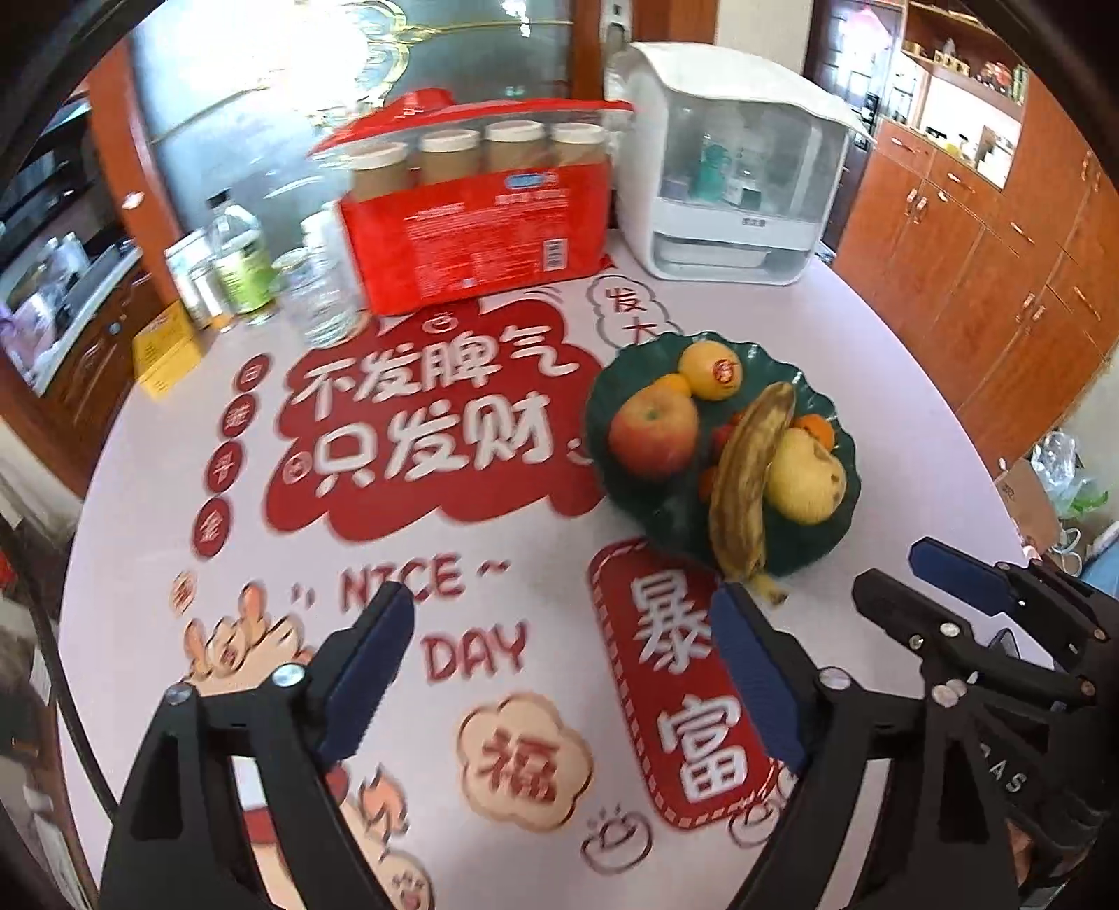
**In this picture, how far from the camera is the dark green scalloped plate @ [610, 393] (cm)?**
The depth is 34.6 centimetres.

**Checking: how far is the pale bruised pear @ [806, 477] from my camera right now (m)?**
The camera is 0.261 metres from the pale bruised pear @ [806, 477].

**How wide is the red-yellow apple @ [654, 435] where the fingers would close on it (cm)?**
6.8 centimetres

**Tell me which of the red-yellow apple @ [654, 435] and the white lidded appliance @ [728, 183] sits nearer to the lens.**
The red-yellow apple is nearer.

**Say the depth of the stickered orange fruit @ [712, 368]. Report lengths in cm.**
32.9 centimetres.

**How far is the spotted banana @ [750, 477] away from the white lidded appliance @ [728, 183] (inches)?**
Looks like 13.9 inches.

